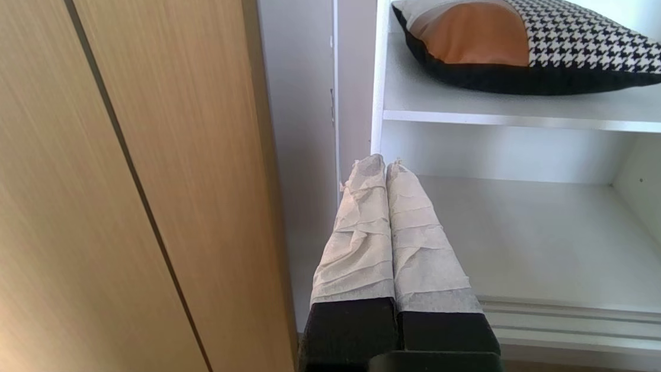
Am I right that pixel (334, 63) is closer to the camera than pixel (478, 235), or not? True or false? true
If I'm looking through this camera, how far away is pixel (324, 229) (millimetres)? 643 mm
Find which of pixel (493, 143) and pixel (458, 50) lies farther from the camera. pixel (493, 143)
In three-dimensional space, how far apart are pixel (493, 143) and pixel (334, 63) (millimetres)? 834 mm
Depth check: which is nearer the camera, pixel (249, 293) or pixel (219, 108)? pixel (219, 108)
